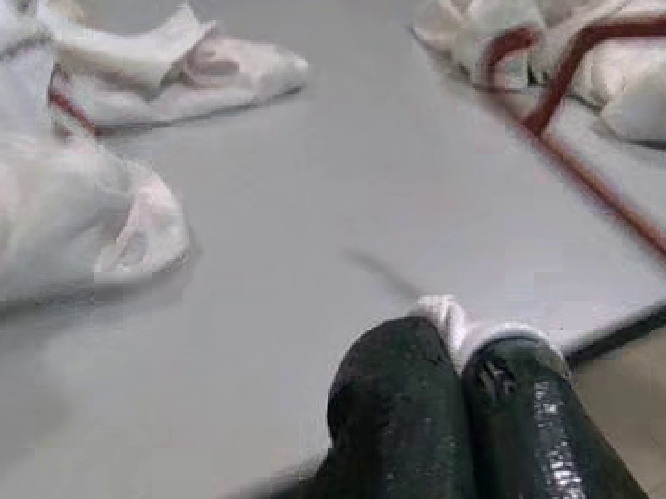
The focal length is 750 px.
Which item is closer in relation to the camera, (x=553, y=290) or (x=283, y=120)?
(x=553, y=290)

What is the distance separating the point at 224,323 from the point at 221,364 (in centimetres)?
2.5

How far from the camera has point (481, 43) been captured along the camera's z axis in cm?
55.4

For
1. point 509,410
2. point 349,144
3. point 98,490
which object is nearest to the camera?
point 509,410

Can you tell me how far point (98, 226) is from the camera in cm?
28.4

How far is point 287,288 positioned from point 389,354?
23.0 centimetres

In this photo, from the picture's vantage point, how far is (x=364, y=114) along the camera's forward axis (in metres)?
0.503

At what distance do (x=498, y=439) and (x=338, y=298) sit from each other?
240mm

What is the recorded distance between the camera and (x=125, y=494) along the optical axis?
0.697ft

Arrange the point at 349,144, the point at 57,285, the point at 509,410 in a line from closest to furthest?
the point at 509,410 → the point at 57,285 → the point at 349,144

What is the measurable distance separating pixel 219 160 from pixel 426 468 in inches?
14.71

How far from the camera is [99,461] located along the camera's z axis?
22.3 centimetres

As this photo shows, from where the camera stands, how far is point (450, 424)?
6.9 cm

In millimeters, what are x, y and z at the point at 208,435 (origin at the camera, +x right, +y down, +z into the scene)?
(-38, 58, 234)

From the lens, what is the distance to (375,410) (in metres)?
0.072

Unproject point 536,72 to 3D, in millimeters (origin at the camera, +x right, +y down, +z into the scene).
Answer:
(153, -132, 564)

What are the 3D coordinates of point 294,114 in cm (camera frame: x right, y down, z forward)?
(-2.4, -8.6, 49.6)

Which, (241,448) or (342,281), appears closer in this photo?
(241,448)

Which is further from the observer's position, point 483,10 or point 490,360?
point 483,10

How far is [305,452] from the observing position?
23.0 centimetres

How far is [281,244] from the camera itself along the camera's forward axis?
0.344 meters

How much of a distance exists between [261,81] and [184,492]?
34.3 cm

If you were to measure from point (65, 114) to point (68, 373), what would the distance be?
0.149 m
